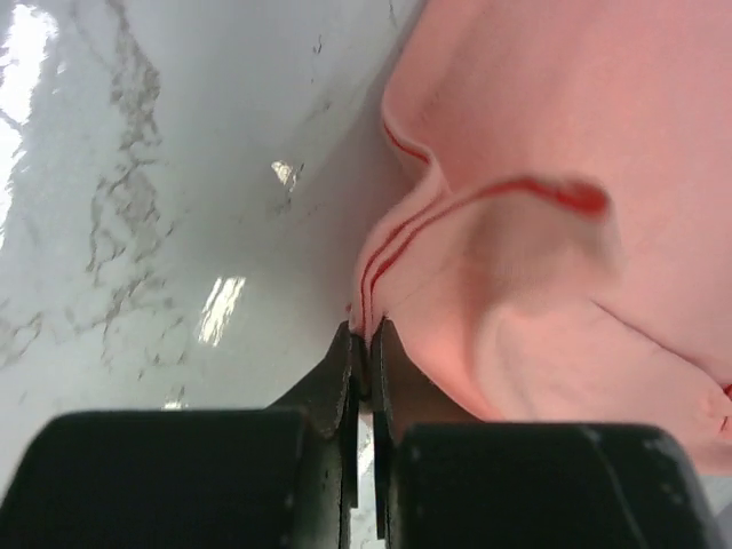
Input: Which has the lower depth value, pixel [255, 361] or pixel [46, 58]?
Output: Pixel [46, 58].
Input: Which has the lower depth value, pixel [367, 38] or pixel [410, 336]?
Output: Pixel [367, 38].
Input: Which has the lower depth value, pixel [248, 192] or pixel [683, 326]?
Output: Pixel [248, 192].
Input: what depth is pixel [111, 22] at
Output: 0.10 metres.
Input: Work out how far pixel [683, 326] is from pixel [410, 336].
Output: 0.20 metres.
